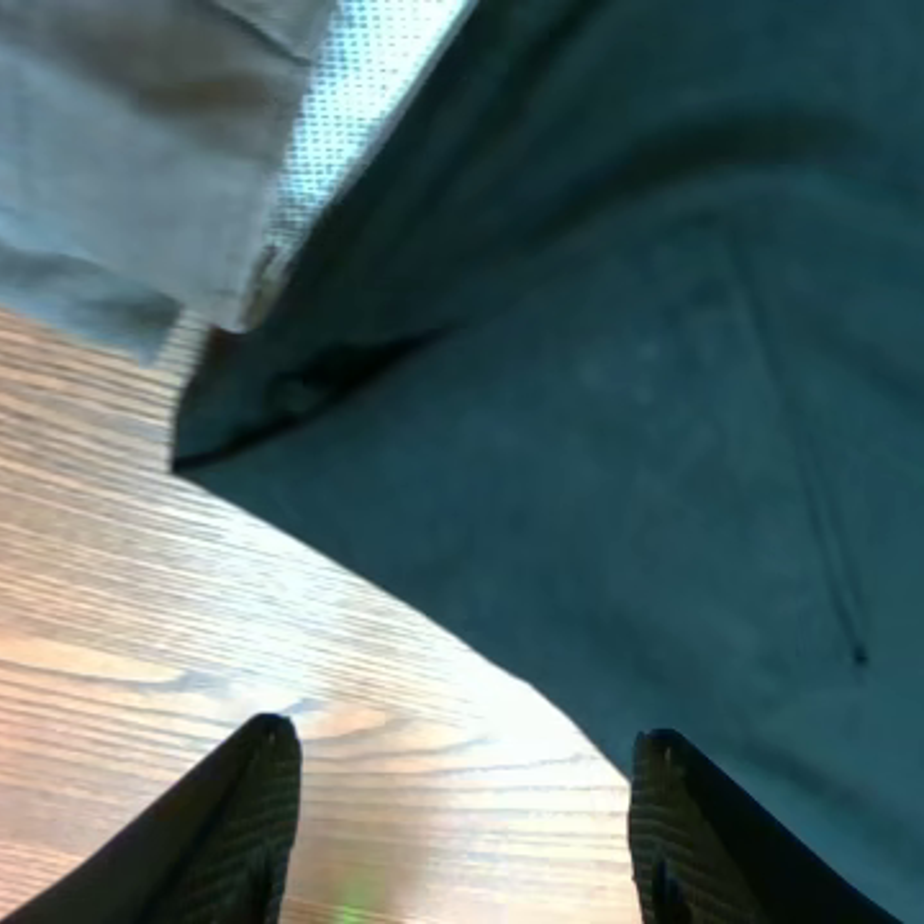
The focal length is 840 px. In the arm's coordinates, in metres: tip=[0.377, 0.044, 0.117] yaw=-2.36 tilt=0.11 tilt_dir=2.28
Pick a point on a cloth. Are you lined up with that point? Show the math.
Cloth: pixel (755, 376)
Spot straight below the gripper: (472, 329)
Error right in the picture ≈ 0.070 m
Error up in the picture ≈ -0.010 m
Picture right, in the arm's axes = (cos(yaw), sin(yaw)) = (cos(-2.36), sin(-2.36)) = (-0.710, -0.704)
Picture up, in the arm's axes = (-sin(yaw), cos(yaw)) = (0.704, -0.710)
Move = error right · picture right + error up · picture up = 0.070 · (-0.710, -0.704) + (-0.010) · (0.704, -0.710) = (-0.057, -0.042) m
New position = tip + move = (0.377, 0.044) + (-0.057, -0.042) = (0.320, 0.002) m
Length of the move = √((-0.057)² + (-0.042)²) = 0.071 m
Lined up (within 0.02 m)? 0.071 ≥ 0.02, so no
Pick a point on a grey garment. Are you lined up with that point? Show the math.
Grey garment: pixel (70, 127)
Spot straight below the gripper: (472, 329)
Error right in the picture ≈ -0.056 m
Error up in the picture ≈ 0.057 m
Picture right, in the arm's axes = (cos(yaw), sin(yaw)) = (cos(-2.36), sin(-2.36)) = (-0.710, -0.704)
Picture up, in the arm's axes = (-sin(yaw), cos(yaw)) = (0.704, -0.710)
Move = error right · picture right + error up · picture up = -0.056 · (-0.710, -0.704) + 0.057 · (0.704, -0.710) = (0.080, -0.001) m
New position = tip + move = (0.377, 0.044) + (0.080, -0.001) = (0.457, 0.043) m
Length of the move = √(0.080² + (-0.001)²) = 0.080 m
Lined up (within 0.02 m)? 0.080 ≥ 0.02, so no
